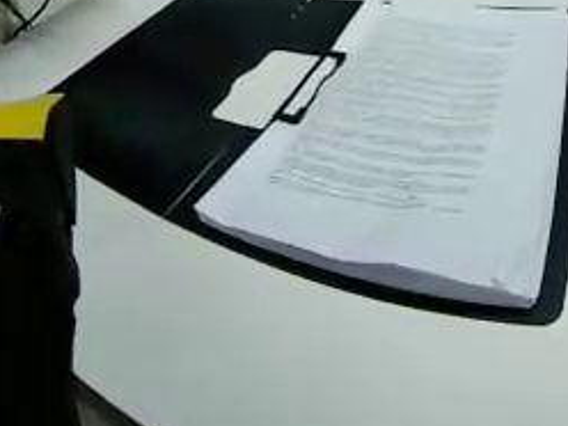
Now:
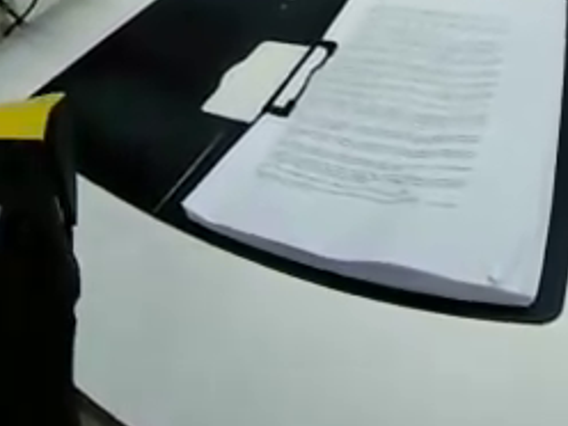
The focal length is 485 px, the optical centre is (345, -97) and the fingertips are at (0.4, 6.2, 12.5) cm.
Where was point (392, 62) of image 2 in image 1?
[400, 74]
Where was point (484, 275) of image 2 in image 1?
[488, 277]
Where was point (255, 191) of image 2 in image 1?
[266, 195]
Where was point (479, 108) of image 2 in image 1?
[484, 119]
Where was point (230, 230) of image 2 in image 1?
[241, 232]
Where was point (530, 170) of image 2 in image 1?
[532, 179]
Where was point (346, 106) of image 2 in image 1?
[356, 115]
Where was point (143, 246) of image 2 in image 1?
[149, 247]
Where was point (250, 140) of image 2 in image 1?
[261, 147]
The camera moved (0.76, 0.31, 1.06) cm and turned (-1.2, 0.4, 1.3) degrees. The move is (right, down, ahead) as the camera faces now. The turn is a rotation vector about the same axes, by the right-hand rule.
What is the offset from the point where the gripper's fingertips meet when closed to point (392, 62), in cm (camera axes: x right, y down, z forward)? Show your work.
Match in image 1: (400, 74)
Lens distortion: small
With the camera's turn undone = (400, 74) rotated by (1.2, -0.4, -1.3) degrees = (400, 61)
Parallax in x = 400 - 392 = 8 px, too small to triangulate
Estimated depth ≈ 37.0 cm
Right of the camera ≈ 3.8 cm
Down from the camera ≈ 12.7 cm
From the fingertips = (right, down, depth) - fingertips = (3.8, 12.7, 37.0) - (0.4, 6.2, 12.5) = (3.4, 6.5, 24.5) cm
Would closing now pinch that exact spot? no
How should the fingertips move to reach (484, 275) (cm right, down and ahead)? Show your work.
Match in image 1: (488, 277)
Lens distortion: too large to triangulate
Estimated depth ≈ 17.7 cm
Right of the camera ≈ 6.8 cm
Down from the camera ≈ 18.1 cm
From the fingertips = (right, down, depth) - fingertips = (6.8, 18.1, 17.7) - (0.4, 6.2, 12.5) = (6.4, 11.9, 5.2) cm
Would closing now pinch that exact spot? no
